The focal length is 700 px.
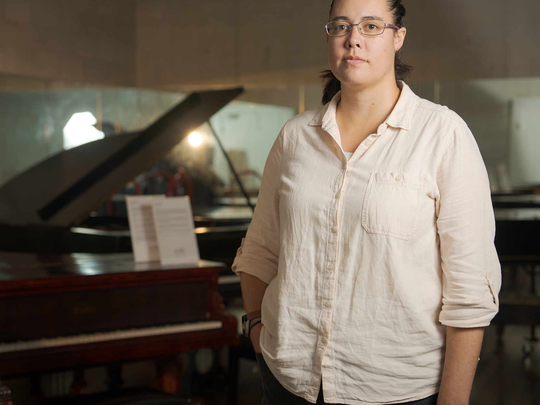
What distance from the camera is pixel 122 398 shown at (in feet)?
7.71

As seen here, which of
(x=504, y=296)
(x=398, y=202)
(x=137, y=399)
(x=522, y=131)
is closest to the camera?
(x=398, y=202)

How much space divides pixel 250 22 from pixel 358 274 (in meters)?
7.49

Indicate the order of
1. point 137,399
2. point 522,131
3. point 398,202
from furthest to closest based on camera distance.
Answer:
1. point 522,131
2. point 137,399
3. point 398,202

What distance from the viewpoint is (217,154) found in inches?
330

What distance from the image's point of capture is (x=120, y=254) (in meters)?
3.34

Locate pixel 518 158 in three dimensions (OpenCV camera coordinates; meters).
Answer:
(2.53, -0.45, 7.33)

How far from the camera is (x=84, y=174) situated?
3980 millimetres

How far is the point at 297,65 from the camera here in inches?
322

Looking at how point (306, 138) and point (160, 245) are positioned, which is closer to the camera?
point (306, 138)

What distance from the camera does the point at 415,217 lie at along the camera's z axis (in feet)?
3.87

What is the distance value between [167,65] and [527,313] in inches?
223

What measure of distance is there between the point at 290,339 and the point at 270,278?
0.58ft

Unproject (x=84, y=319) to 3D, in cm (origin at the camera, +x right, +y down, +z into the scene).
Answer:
(-70, 44, 264)

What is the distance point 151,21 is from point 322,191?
8.01m

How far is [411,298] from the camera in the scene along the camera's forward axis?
118 centimetres

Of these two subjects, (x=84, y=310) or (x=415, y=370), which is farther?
(x=84, y=310)

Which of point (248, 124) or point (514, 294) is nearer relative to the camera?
point (514, 294)

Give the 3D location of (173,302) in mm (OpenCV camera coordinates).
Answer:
(-395, 410, 2890)

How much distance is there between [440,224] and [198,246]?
9.35 ft

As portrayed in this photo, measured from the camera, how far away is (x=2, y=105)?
7.37 m

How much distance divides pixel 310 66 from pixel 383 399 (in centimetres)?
721

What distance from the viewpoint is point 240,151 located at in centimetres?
823
